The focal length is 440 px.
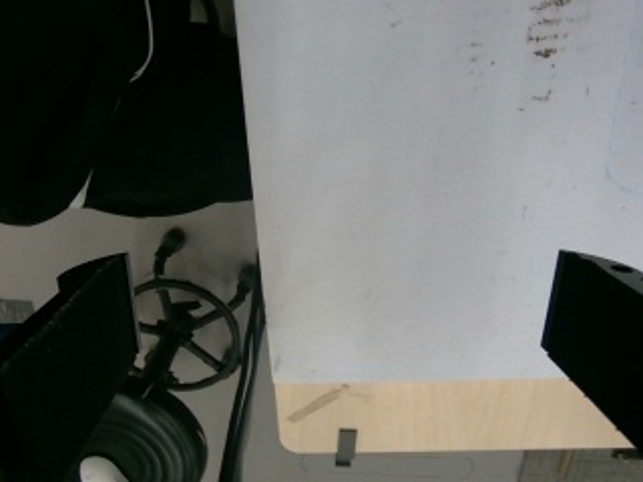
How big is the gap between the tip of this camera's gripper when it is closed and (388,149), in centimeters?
27.8

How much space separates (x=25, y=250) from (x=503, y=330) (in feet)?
3.877

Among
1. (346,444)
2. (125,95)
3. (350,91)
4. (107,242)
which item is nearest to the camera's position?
(350,91)

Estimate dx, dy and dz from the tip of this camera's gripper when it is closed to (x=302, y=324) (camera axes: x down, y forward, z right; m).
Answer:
(0.074, 0.320, -0.021)

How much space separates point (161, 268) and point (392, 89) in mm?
899

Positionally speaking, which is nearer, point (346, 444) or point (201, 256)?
point (346, 444)

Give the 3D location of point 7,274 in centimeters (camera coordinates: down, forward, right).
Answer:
(9.1, 113.6, -86.6)

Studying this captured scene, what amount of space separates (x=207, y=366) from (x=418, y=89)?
1054 millimetres

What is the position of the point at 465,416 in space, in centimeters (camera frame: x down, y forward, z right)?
(19.6, 49.5, 15.9)

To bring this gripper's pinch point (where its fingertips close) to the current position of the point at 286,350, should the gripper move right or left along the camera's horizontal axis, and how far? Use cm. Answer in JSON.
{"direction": "left", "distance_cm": 3.8}

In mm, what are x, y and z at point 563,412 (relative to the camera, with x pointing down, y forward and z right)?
(189, 496, 265)

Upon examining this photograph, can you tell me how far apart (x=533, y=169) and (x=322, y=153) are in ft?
0.588

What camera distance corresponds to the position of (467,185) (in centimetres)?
38.5

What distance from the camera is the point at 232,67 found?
0.450m

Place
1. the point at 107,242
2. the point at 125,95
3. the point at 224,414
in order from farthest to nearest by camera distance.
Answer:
the point at 224,414, the point at 107,242, the point at 125,95

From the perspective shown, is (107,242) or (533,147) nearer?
(533,147)

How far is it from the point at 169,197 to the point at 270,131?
7.70 inches

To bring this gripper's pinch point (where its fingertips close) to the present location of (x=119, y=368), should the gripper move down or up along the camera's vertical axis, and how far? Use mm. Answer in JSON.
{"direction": "down", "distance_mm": 17}

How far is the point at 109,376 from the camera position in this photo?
0.264ft

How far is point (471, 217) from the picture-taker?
1.297 ft

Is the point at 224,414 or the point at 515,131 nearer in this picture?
the point at 515,131

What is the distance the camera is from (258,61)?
13.55 inches

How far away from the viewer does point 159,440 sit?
69.8 cm

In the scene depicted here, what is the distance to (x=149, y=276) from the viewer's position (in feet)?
3.762

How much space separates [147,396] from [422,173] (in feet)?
1.869

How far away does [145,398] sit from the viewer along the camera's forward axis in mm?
682

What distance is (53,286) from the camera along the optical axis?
1151mm
